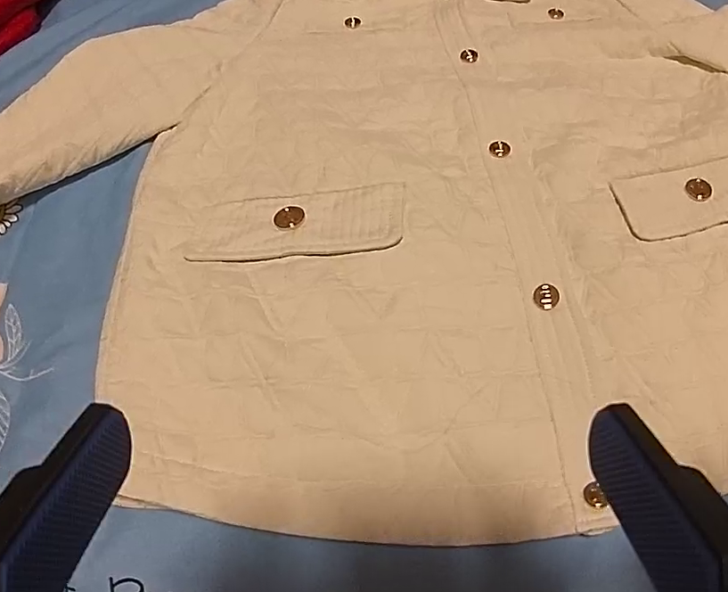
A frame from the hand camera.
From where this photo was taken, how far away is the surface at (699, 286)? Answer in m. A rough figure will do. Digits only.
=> 0.27
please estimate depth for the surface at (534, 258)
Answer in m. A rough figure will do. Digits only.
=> 0.29
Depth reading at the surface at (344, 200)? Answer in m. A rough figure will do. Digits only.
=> 0.32
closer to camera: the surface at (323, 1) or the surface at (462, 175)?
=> surface at (462, 175)
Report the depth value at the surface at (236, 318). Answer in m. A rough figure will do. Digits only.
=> 0.28
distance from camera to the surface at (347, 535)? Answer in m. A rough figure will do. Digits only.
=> 0.23
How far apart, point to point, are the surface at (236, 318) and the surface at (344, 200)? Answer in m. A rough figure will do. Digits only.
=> 0.09
